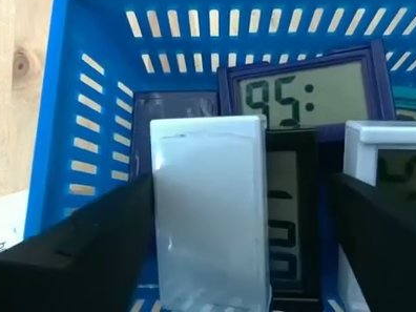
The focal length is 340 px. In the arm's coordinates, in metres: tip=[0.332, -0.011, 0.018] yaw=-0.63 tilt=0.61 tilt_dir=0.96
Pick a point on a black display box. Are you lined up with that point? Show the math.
Black display box: at (295, 212)
Where the gripper would land if lowered vertically: (244, 185)
Gap right in the picture ≈ 0.017 m
Gap up in the picture ≈ -0.008 m
Picture right, in the arm's axes = (cos(yaw), sin(yaw)) = (cos(-0.63), sin(-0.63)) = (0.808, -0.589)
Picture up, in the arm's axes = (-sin(yaw), cos(yaw)) = (0.589, 0.808)
Move = gap right × picture right + gap up × picture up = 0.017 × (0.808, -0.589) + (-0.008) × (0.589, 0.808) = (0.009, -0.016) m
New position = tip + move = (0.332, -0.011) + (0.009, -0.016) = (0.341, -0.027) m
Length of the move = √(0.009² + (-0.016)²) = 0.018 m
Lined up (within 0.02 m)? 0.018 < 0.02, so yes
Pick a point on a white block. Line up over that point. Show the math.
White block: at (210, 209)
Where the gripper would land if lowered vertically: (244, 185)
Gap right in the picture ≈ -0.011 m
Gap up in the picture ≈ -0.008 m
Picture right, in the arm's axes = (cos(yaw), sin(yaw)) = (cos(-0.63), sin(-0.63)) = (0.808, -0.589)
Picture up, in the arm's axes = (-sin(yaw), cos(yaw)) = (0.589, 0.808)
Move = gap right × picture right + gap up × picture up = -0.011 × (0.808, -0.589) + (-0.008) × (0.589, 0.808) = (-0.014, 0.000) m
New position = tip + move = (0.332, -0.011) + (-0.014, 0.000) = (0.318, -0.011) m
Length of the move = √((-0.014)² + 0.000²) = 0.014 m
Lined up before moving (within 0.02 m)? 0.014 < 0.02, so yes
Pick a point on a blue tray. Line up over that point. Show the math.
Blue tray: at (74, 91)
Where the gripper would land if lowered vertically: (244, 185)
Gap right in the picture ≈ -0.051 m
Gap up in the picture ≈ 0.027 m
Picture right, in the arm's axes = (cos(yaw), sin(yaw)) = (cos(-0.63), sin(-0.63)) = (0.808, -0.589)
Picture up, in the arm's axes = (-sin(yaw), cos(yaw)) = (0.589, 0.808)
Move = gap right × picture right + gap up × picture up = -0.051 × (0.808, -0.589) + 0.027 × (0.589, 0.808) = (-0.025, 0.052) m
New position = tip + move = (0.332, -0.011) + (-0.025, 0.052) = (0.307, 0.041) m
Length of the move = √((-0.025)² + 0.052²) = 0.058 m
Lined up before moving (within 0.02 m)? 0.058 ≥ 0.02, so no
